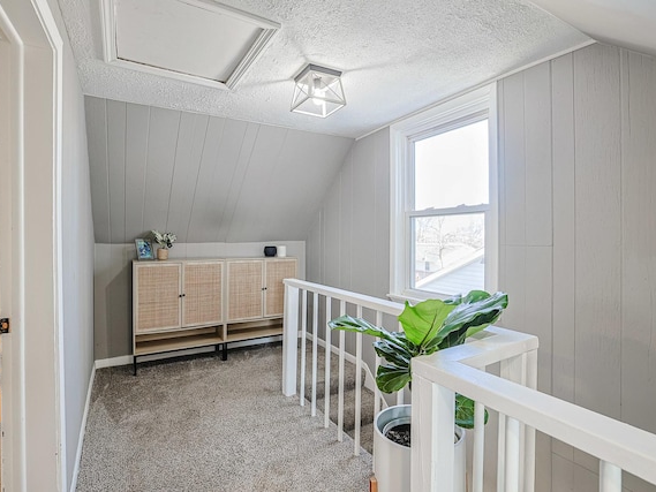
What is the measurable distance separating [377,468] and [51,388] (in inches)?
47.6

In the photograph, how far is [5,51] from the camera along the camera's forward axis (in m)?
1.19

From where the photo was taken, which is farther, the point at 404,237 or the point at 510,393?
the point at 404,237

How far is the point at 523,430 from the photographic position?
1189mm

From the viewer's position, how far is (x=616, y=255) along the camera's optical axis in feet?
5.62

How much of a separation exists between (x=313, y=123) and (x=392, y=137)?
68 cm

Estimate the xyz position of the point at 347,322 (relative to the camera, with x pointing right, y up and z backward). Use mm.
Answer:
(66, -262, -1236)

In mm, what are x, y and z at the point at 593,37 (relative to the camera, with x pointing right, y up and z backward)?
(1199, 946, -1664)

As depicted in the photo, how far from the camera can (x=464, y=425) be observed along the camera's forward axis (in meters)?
1.15

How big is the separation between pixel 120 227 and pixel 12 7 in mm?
2465

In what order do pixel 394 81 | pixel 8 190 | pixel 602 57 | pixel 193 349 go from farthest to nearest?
1. pixel 193 349
2. pixel 394 81
3. pixel 602 57
4. pixel 8 190

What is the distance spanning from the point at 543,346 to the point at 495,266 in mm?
510

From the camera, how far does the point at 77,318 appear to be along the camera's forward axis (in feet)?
6.32

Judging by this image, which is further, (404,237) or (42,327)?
(404,237)

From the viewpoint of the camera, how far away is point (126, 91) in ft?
7.58

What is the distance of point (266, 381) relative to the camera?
2.95 meters

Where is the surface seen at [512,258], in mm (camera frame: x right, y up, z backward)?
(1086, -75, -2151)

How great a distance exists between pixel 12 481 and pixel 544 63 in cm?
300

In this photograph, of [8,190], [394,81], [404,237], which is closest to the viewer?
[8,190]

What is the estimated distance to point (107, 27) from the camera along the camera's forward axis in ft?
5.16

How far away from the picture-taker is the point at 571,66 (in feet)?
6.10

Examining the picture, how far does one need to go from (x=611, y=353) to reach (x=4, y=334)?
2510 millimetres

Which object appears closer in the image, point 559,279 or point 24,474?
point 24,474
